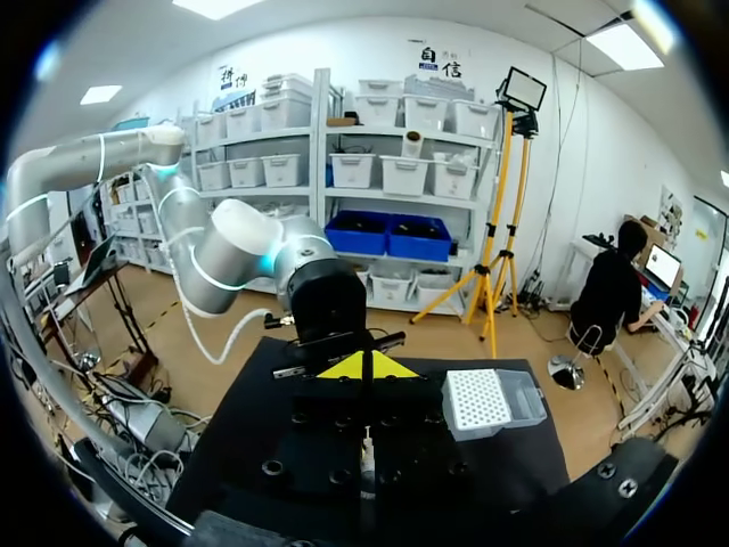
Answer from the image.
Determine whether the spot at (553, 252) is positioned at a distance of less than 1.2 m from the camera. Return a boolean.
false
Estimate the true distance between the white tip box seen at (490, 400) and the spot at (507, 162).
approx. 1.32 m
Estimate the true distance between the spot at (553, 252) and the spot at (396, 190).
approx. 1.82 m
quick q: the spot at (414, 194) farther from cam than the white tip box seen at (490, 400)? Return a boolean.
true
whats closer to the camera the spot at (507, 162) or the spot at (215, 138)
the spot at (507, 162)
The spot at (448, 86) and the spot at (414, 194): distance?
approx. 1.11 m
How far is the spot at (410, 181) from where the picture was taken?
approx. 1.35 m
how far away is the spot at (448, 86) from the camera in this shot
approx. 1.49 m
